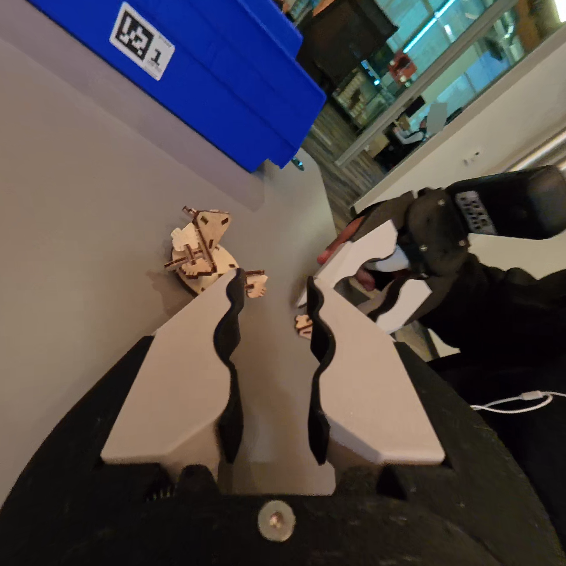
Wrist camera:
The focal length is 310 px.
- How far from the camera would you say the grey table at (x=29, y=257) is, in centimetres? No need to be exact. Answer in a sentence.
- The depth is 14 cm.
- distance camera the wooden model at (x=199, y=253)
Use centimetres. No need to be exact. Answer in a sentence.
- I'd estimate 17 cm.
- Say the depth of the spot at (x=400, y=426). Use centimetres. No need to be exact. Answer in a sentence.
- Its depth is about 7 cm.
- If I'm looking through this camera, how far away is the blue bin at (x=191, y=35), in centimetres? No need to be exact. Answer in a sentence.
- It's roughly 25 cm from the lens.
